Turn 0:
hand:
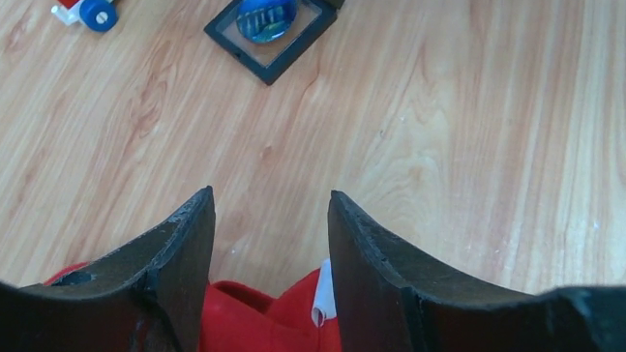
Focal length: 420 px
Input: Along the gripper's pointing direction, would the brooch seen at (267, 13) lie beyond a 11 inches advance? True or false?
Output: False.
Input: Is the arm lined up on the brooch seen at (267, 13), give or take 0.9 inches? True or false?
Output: False.
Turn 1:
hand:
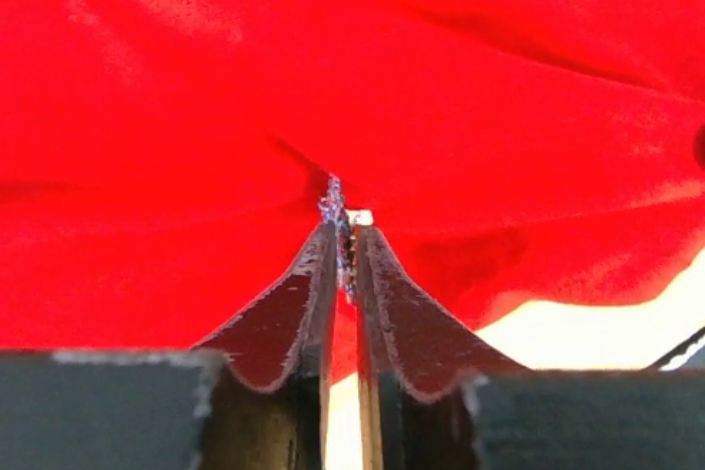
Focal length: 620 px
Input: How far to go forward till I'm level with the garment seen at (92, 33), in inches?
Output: 2.5
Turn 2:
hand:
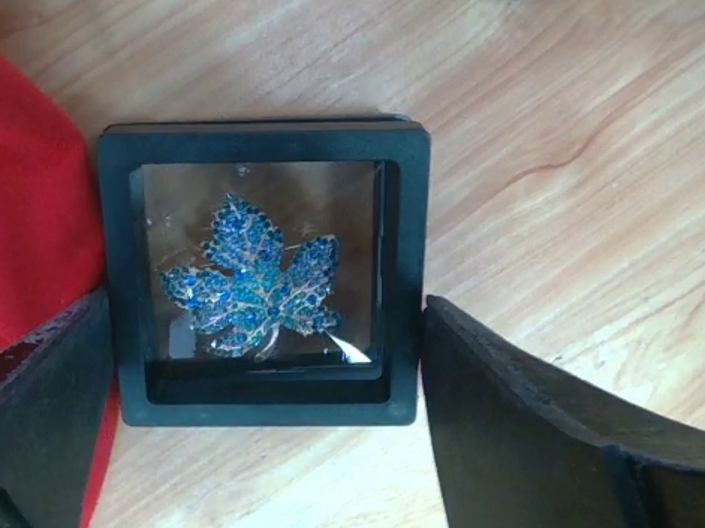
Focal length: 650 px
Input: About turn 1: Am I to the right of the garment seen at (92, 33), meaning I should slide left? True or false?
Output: True.
